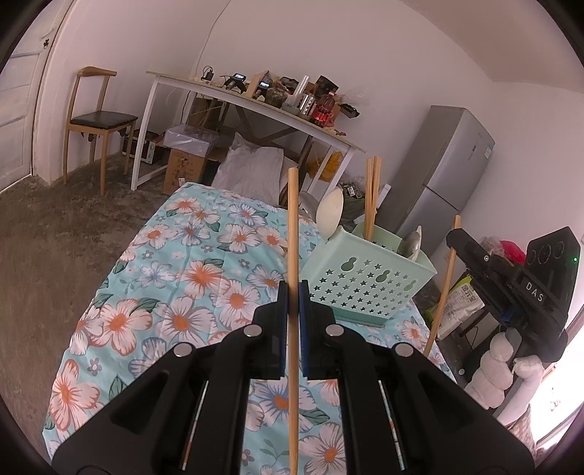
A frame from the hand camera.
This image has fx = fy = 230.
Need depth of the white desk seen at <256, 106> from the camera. It's about 90.1 cm away.
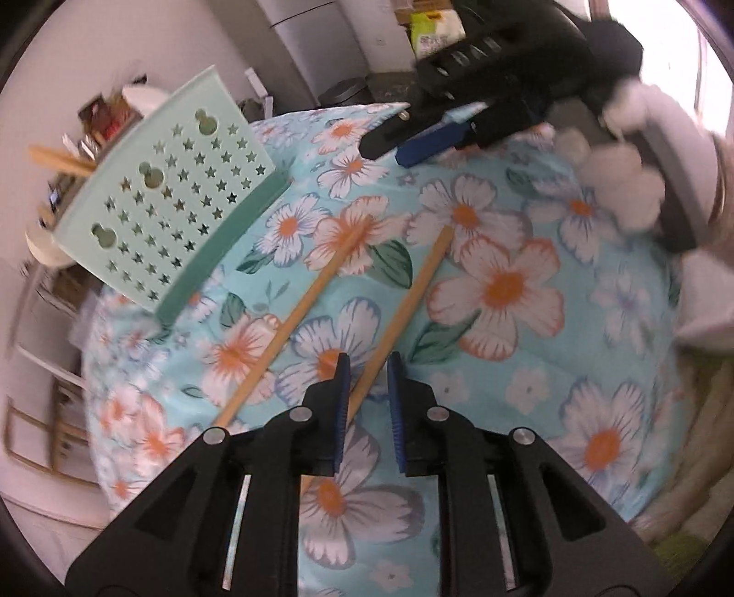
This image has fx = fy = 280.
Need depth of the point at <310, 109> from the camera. It's about 169.1 cm away.
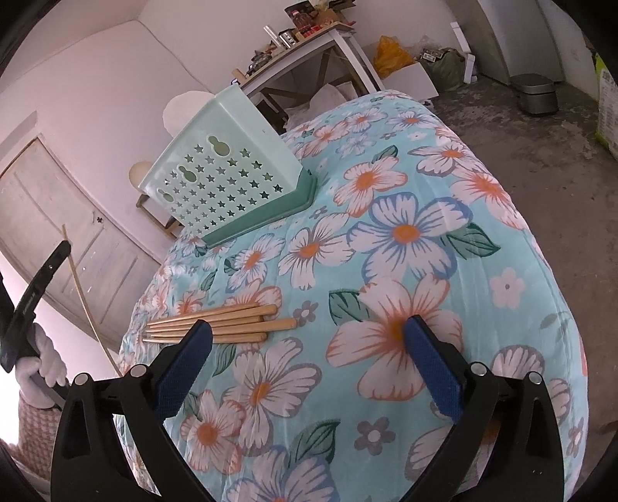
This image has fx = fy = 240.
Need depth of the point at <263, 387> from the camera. It's about 12.3 cm away.
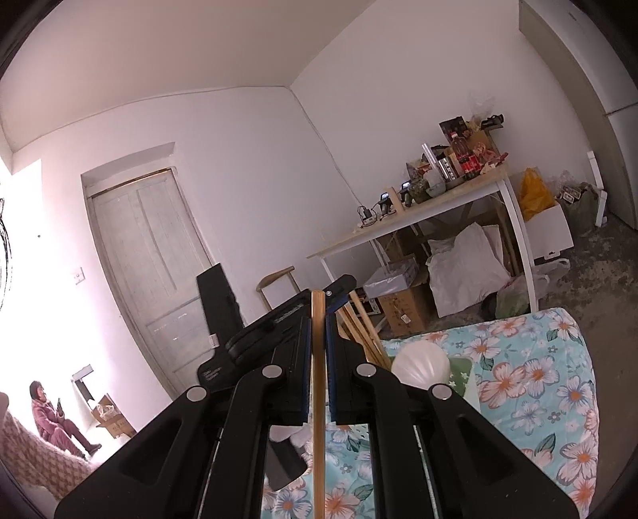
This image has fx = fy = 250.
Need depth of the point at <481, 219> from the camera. It's about 141.7 cm away.
